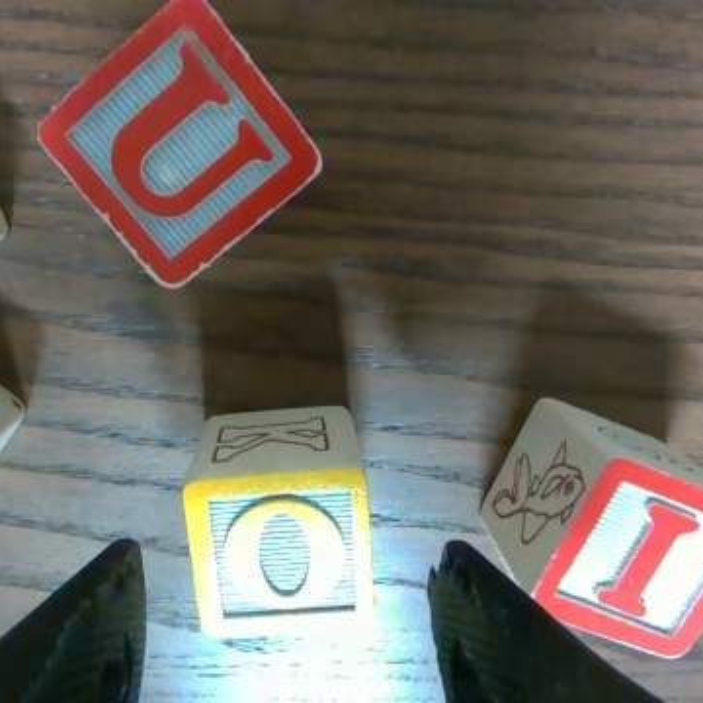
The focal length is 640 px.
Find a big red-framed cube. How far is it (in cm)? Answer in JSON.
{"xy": [176, 139], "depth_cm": 8.8}
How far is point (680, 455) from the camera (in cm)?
12.0
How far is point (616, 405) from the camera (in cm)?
12.8
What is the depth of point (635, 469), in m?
0.099
